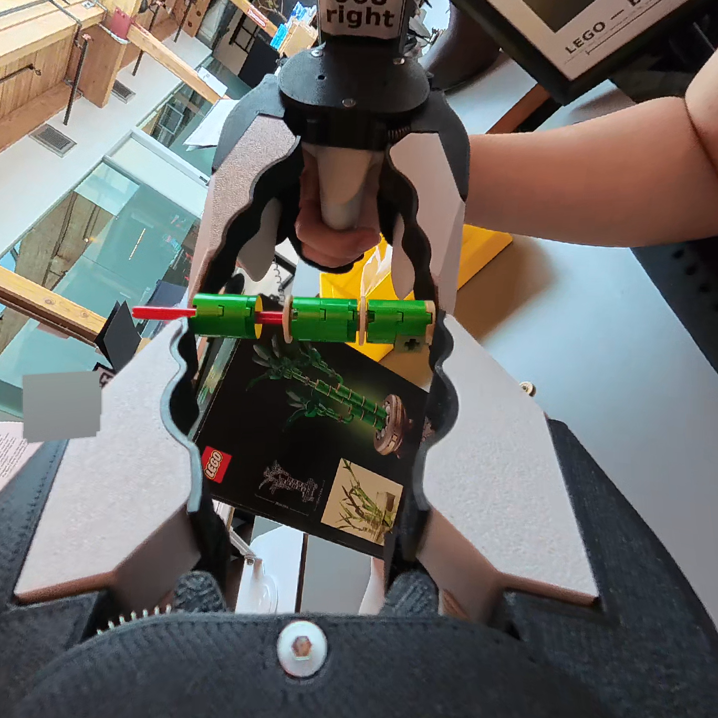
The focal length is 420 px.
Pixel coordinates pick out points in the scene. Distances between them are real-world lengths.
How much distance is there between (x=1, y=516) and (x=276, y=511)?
1.087 feet

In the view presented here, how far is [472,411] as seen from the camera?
0.094 m

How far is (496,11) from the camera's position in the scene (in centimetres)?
51.9

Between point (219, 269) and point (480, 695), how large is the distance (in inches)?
5.84

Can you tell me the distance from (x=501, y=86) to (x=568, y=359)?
23.32 inches

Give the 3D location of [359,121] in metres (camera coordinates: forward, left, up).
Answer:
(0.194, 0.001, 0.109)

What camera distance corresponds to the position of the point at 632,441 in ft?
1.159

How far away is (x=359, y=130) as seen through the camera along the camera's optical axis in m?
0.198

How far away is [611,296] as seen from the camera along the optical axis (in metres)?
0.427

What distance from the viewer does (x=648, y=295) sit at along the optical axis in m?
0.400

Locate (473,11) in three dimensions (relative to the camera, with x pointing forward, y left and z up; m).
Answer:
(0.523, -0.133, 0.420)

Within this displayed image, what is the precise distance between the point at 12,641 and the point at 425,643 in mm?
52

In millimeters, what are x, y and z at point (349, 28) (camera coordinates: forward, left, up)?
(205, 6, 161)

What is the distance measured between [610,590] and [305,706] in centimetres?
4.5

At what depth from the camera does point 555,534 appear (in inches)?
2.78

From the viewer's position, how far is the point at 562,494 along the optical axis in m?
0.077

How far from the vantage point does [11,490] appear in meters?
0.068
